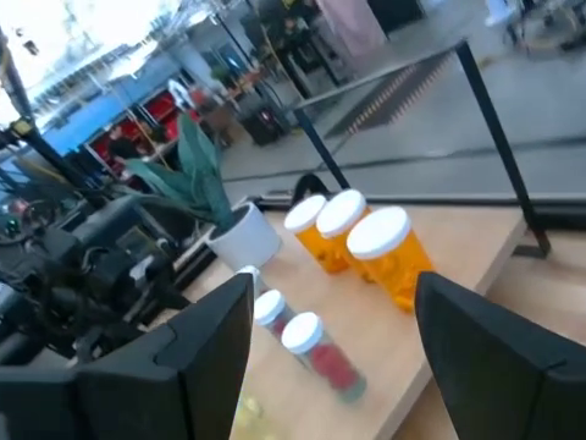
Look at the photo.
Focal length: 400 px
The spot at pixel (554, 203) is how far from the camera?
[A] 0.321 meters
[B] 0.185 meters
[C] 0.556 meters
A

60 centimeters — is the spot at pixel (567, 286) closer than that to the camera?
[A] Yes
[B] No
A

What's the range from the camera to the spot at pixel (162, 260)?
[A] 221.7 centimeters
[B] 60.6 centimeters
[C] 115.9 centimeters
B

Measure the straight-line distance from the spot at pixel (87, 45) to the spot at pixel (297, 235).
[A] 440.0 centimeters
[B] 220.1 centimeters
A

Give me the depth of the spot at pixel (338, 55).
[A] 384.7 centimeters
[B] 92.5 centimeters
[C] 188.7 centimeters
A

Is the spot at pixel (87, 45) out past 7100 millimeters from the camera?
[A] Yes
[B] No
B

